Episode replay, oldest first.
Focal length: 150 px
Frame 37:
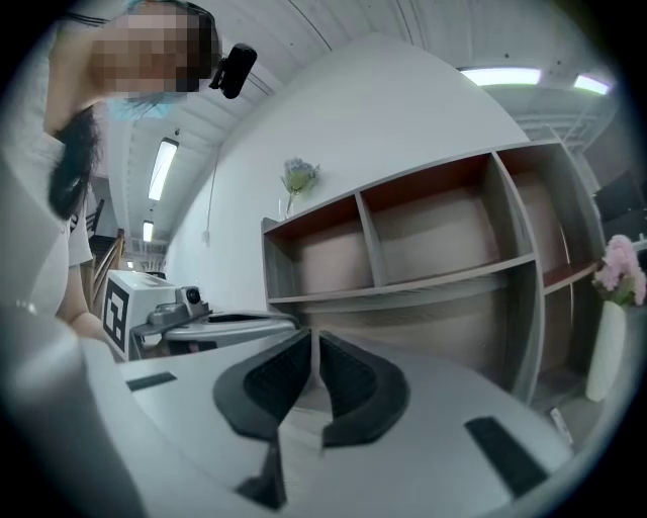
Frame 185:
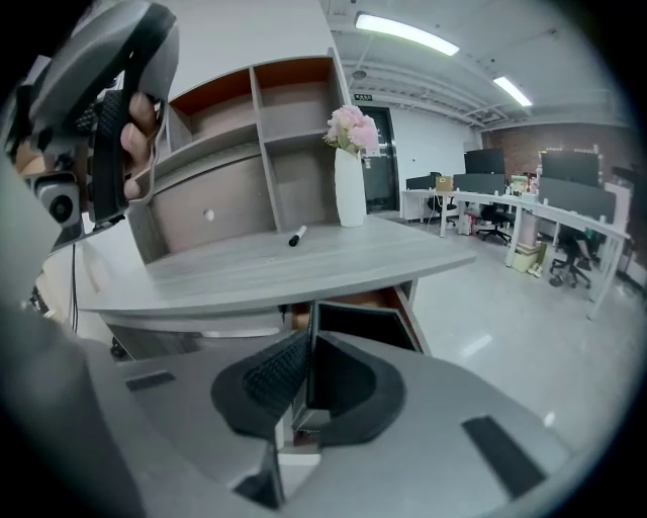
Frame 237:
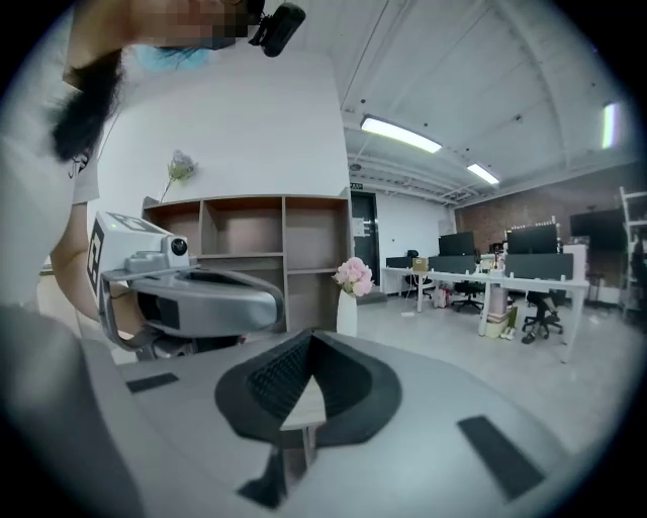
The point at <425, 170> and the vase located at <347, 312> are 3641 millimetres apart.
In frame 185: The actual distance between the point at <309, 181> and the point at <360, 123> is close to 272 millimetres.
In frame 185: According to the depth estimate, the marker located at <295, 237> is 317 millimetres from the camera.
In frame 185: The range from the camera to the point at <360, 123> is 275 millimetres.
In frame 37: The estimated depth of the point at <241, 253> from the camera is 806 millimetres.
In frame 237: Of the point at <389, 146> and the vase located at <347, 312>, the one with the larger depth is the point at <389, 146>.
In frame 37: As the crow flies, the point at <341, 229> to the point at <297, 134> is 601 millimetres.
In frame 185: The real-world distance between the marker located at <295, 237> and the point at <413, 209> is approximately 3538 millimetres.
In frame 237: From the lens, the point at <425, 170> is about 2596 millimetres away.
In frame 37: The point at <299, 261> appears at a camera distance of 543 millimetres.
